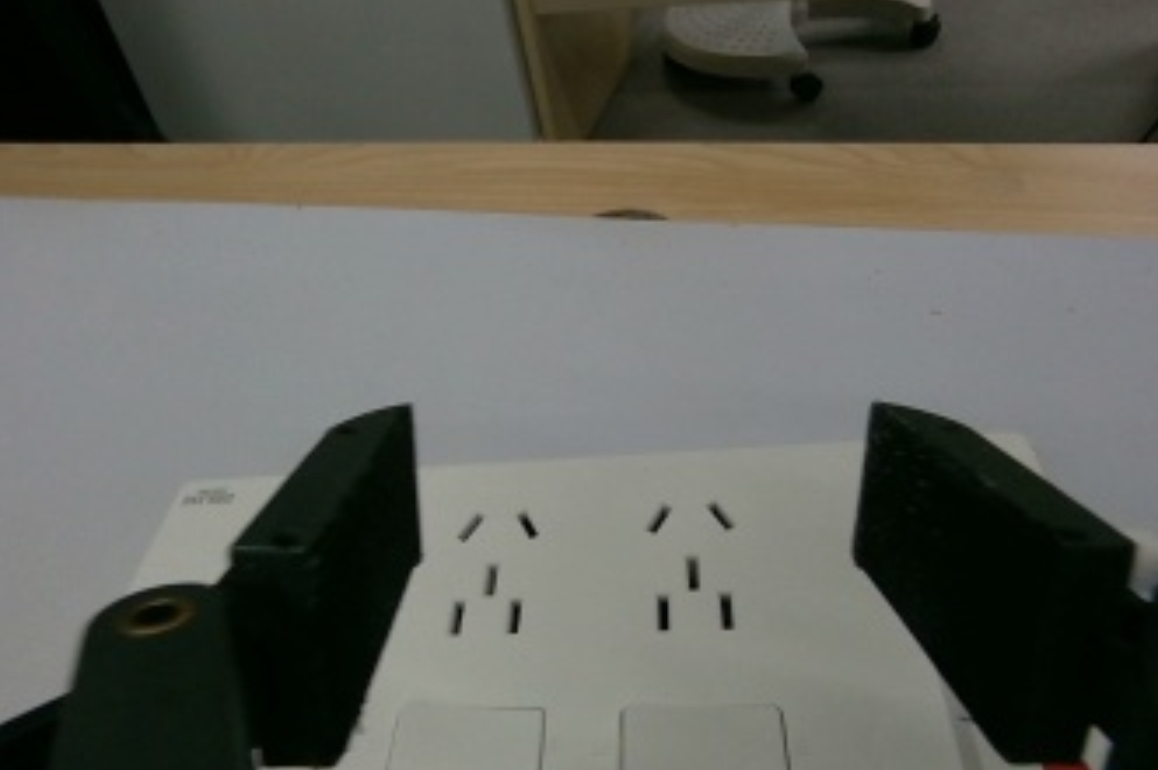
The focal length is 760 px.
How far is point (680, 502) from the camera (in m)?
0.174
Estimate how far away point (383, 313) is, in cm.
28.6
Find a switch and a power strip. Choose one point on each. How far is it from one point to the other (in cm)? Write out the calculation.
Switch: at (690, 747), depth ~ 13.6 cm
Power strip: at (652, 666), depth ~ 14.8 cm
Offset in the image plane ~ 1.2 cm
Depth offset = 14.8 - 13.6 = 1.2 cm
Total distance = sqrt(offset in the image plane**2 + depth offset**2) = sqrt(1.2**2 + 1.2**2) = 1.7 cm
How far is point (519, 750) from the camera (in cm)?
14.1
